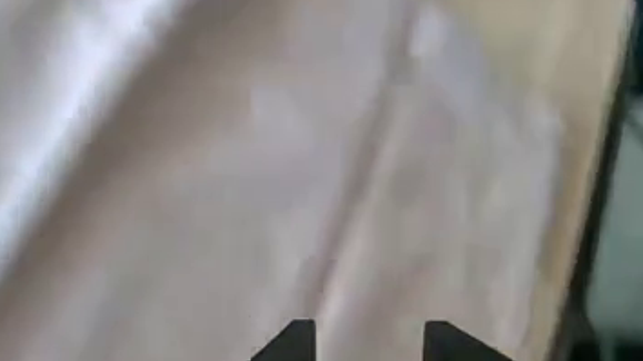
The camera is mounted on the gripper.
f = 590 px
Query: From the camera's viewpoint, is pixel x=567, y=146 closer in than pixel x=342, y=238?
A: Yes
B: No
Result: B
Query: Of pixel x=133, y=22 and pixel x=563, y=144, which has the smaller depth?
A: pixel x=133, y=22
B: pixel x=563, y=144
Result: A
Query: Need the closer of pixel x=327, y=40 and pixel x=520, y=220 to the camera.
A: pixel x=520, y=220
B: pixel x=327, y=40
Result: B
Query: Find the distance between pixel x=178, y=273 and the camera.
A: 11.5cm
B: 20.3cm
C: 3.7cm
D: 6.5cm
Result: B
